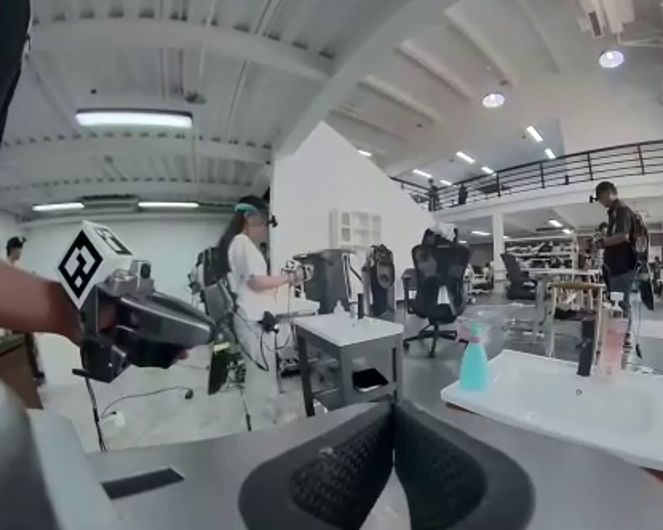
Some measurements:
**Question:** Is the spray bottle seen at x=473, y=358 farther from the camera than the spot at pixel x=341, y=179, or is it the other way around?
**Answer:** the spot at pixel x=341, y=179

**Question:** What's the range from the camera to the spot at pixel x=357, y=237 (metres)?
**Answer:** approx. 4.70 m

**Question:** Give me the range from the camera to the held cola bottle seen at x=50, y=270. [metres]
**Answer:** no held cola bottle visible

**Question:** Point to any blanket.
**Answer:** can't see any blanket

